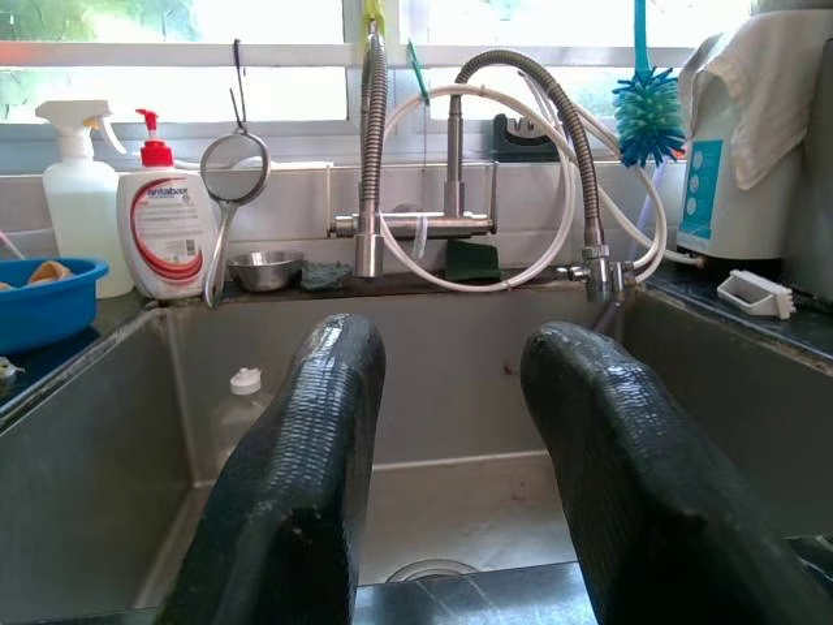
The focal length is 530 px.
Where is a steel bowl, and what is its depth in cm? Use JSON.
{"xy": [258, 272], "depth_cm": 55.2}
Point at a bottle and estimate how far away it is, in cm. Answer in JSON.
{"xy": [80, 185], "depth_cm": 52.8}
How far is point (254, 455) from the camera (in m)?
0.061
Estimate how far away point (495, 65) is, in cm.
52.5
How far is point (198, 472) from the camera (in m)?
0.596
